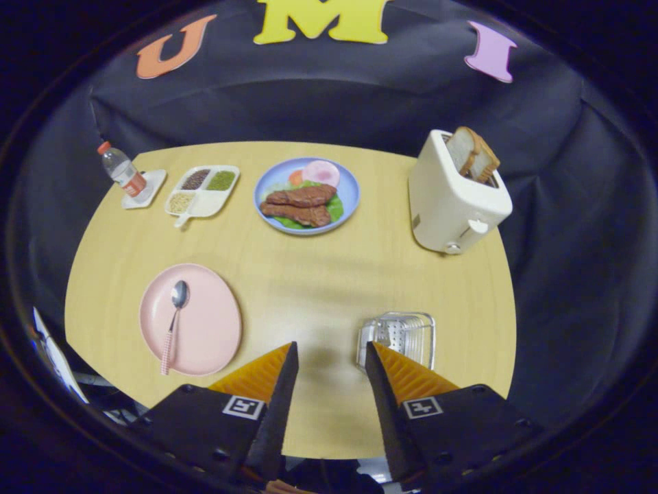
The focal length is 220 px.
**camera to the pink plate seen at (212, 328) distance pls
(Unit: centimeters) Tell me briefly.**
About 28.9 centimetres.

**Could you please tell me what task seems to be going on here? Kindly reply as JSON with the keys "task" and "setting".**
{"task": "a robot gripper appears to be preparing to handle food or tableware", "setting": "a table laid out with food and kitchen items"}

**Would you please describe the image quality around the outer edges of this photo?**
Dark, with strong fisheye distortion.

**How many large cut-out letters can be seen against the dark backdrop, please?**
Three letters.

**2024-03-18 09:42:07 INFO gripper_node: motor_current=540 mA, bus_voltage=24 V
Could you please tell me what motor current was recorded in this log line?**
The recorded motor current was 540 mA.

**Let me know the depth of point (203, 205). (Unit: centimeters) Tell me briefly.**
About 39.0 centimetres from the camera.

